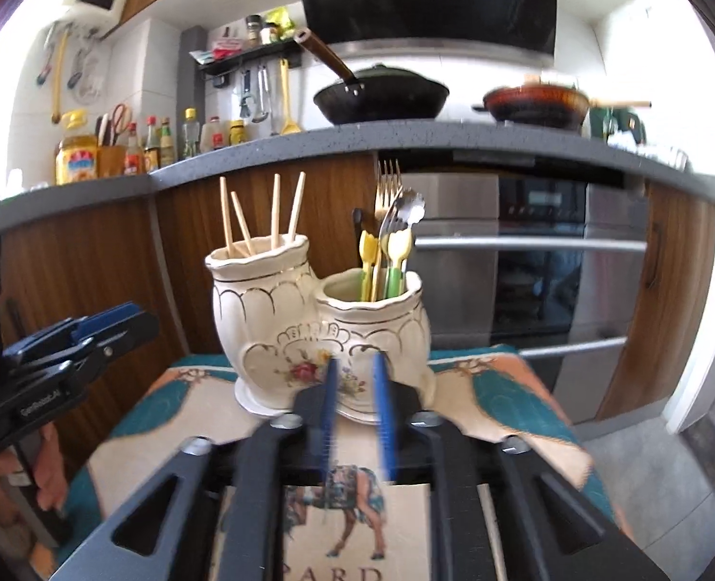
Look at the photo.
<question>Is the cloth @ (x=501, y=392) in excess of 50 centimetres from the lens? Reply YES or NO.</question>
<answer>NO</answer>
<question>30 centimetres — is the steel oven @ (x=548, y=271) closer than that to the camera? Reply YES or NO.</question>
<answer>NO</answer>
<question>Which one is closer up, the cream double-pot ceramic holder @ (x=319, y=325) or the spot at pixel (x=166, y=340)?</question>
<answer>cream double-pot ceramic holder @ (x=319, y=325)</answer>
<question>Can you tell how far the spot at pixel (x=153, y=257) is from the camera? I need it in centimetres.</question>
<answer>52.2</answer>
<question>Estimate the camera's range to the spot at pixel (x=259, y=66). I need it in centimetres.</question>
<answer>81.3</answer>
